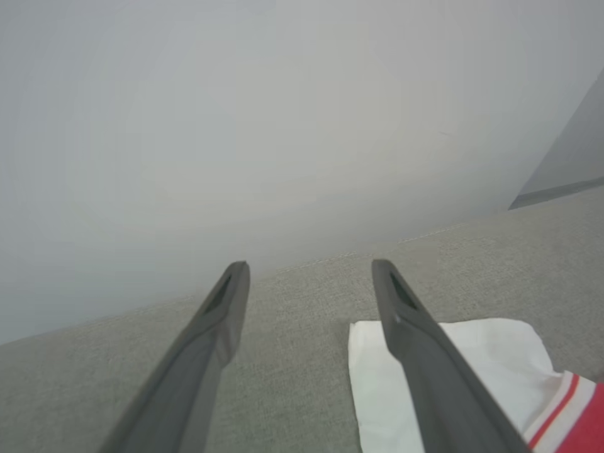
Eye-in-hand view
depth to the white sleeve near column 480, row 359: 201 mm
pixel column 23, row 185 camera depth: 294 mm
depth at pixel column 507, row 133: 446 mm
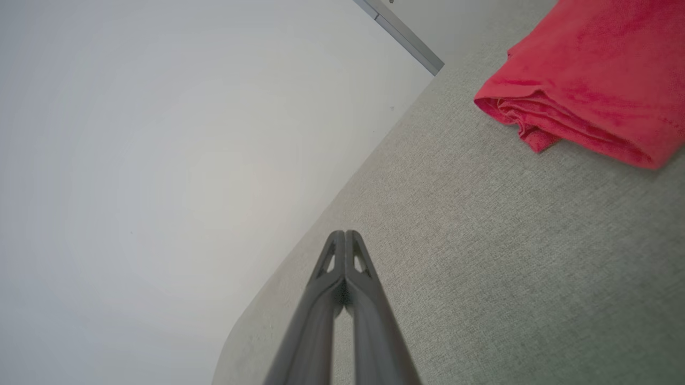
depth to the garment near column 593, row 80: 132 mm
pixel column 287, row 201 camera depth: 632 mm
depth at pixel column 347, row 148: 614 mm
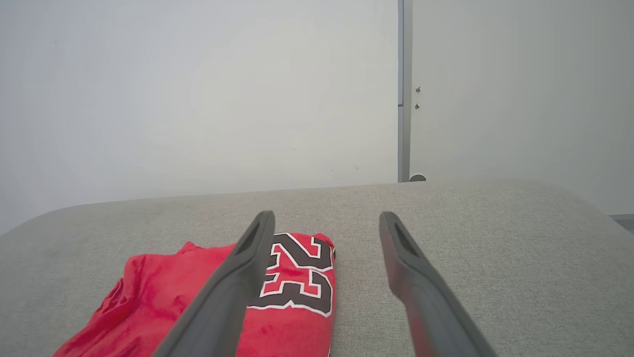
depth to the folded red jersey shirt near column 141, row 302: 242 mm
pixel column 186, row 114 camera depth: 671 mm
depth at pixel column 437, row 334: 60 mm
